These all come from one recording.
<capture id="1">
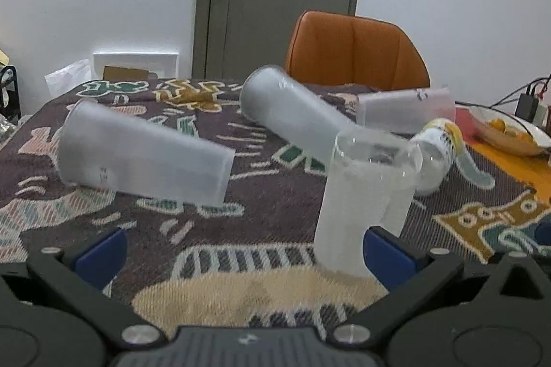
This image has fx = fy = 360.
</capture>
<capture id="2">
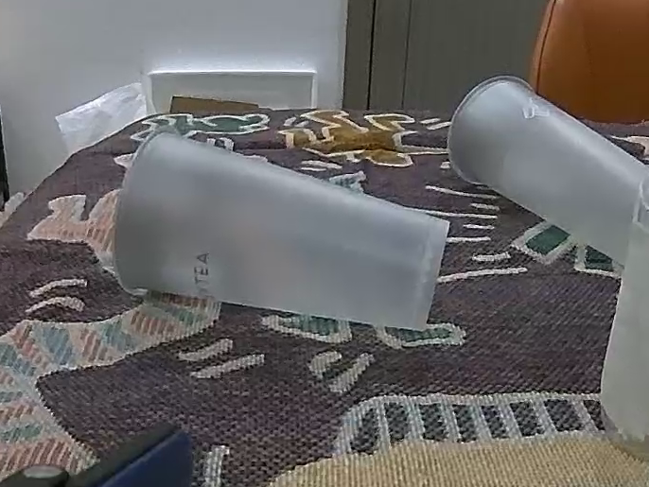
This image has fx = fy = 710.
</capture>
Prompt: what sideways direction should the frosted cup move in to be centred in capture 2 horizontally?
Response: Right

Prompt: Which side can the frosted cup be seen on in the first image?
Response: Left

